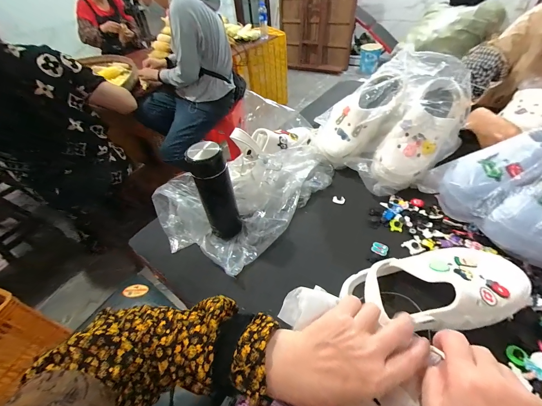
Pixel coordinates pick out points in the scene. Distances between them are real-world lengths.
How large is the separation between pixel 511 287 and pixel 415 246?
0.511 ft

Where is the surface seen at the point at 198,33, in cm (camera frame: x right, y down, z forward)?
(-33.6, -78.9, 119.7)

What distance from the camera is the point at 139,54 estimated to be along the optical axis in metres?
2.12

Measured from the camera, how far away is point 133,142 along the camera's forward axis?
1.23 metres

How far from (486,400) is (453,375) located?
0.080 feet

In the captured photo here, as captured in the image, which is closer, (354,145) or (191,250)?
(191,250)

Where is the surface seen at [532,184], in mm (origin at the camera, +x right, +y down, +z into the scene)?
(415, -29, 408)

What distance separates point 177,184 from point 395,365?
1.549 ft

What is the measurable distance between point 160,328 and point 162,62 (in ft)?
5.53

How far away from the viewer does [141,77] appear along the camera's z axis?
140.2cm

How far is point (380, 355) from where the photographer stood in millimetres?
237

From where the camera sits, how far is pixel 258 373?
22.7 cm

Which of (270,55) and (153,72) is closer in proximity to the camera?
(153,72)

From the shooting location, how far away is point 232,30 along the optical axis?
6.662ft

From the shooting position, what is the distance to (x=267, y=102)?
0.67m

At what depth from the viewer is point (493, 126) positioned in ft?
2.02

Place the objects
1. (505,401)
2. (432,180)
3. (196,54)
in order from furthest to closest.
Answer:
(196,54)
(432,180)
(505,401)

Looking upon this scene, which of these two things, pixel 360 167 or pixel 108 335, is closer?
pixel 108 335

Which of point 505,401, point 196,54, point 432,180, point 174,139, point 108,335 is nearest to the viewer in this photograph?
point 505,401

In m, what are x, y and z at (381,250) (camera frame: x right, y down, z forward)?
(0.205, 0.089, 0.475)

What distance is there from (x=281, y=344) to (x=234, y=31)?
92.52 inches

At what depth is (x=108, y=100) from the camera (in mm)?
951

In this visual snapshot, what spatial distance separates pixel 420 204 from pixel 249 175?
14.54 inches
